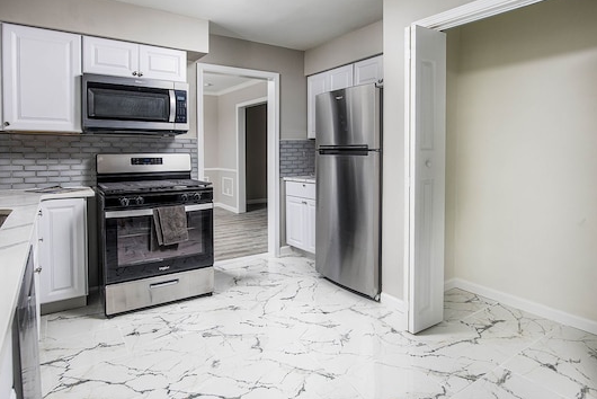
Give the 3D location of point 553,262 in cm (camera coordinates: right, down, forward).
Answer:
(182, 45, 308)

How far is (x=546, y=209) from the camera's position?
311 centimetres

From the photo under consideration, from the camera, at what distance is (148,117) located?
11.4ft

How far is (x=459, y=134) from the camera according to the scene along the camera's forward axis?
3.69 metres

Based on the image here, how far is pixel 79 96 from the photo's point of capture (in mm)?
3226

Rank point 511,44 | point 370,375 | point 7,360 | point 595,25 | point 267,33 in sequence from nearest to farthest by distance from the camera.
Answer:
point 7,360, point 370,375, point 595,25, point 511,44, point 267,33

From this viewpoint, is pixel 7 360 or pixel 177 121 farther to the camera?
pixel 177 121

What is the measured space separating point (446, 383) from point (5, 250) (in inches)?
80.8

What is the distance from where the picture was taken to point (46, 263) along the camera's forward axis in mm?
3026

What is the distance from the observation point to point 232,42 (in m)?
4.42

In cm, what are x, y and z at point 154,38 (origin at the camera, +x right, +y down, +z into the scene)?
(-117, -131, 354)

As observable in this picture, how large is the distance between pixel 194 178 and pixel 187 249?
950 mm

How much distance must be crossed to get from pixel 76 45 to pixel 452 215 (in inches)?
130

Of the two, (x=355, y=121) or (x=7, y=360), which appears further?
(x=355, y=121)

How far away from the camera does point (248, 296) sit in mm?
3555

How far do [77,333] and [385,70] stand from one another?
2.83m

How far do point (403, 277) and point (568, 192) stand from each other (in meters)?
1.26

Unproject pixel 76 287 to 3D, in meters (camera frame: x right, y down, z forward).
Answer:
(-1.66, 0.66, 3.18)

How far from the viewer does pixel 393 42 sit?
3.16m

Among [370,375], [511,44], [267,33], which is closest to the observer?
[370,375]

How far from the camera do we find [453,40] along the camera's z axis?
3.59 metres

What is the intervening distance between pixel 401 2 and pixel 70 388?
124 inches

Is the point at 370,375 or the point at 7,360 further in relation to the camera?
the point at 370,375
